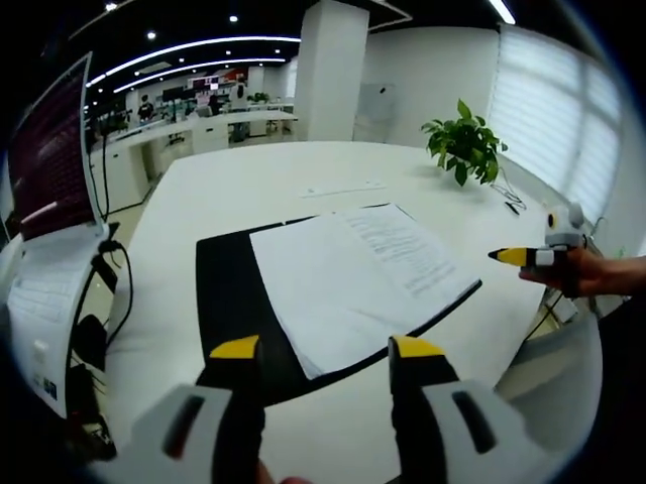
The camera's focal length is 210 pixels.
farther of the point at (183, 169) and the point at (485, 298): point at (183, 169)
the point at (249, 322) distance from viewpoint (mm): 259
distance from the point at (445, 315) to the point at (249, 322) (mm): 298
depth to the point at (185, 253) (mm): 341
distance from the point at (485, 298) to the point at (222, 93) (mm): 5422
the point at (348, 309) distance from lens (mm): 287
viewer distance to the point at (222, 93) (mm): 3517
